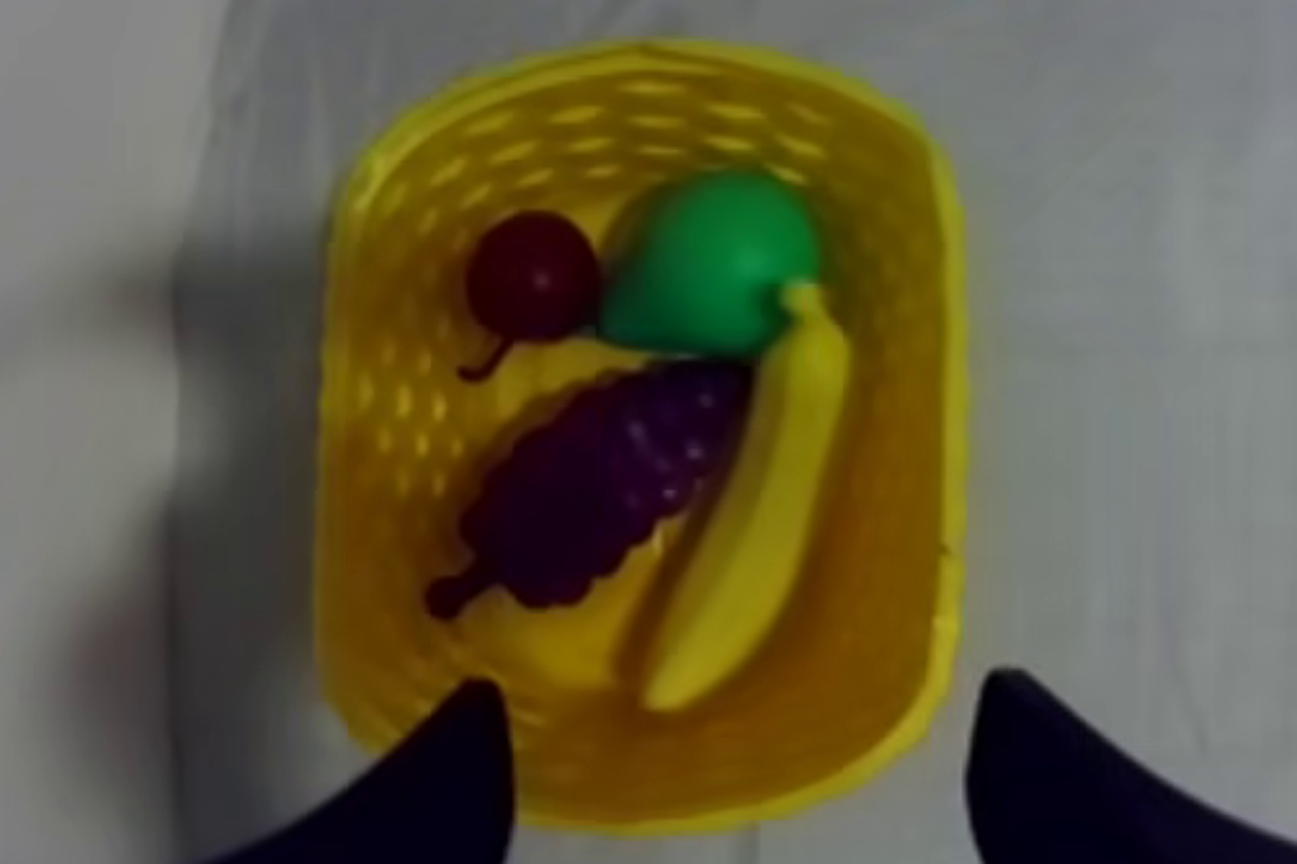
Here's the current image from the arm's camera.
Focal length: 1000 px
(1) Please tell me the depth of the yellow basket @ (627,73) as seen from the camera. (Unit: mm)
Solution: Roughly 304 mm from the viewpoint.
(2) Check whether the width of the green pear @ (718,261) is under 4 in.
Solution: Yes.
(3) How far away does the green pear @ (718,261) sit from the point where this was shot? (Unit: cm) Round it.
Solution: The depth is 34 cm.
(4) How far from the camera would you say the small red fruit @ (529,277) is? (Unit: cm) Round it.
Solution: Looks like 34 cm.
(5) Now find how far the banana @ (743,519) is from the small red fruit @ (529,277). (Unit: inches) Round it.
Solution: Roughly 4 in.
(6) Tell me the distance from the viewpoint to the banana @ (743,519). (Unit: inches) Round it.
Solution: 13 in or so.
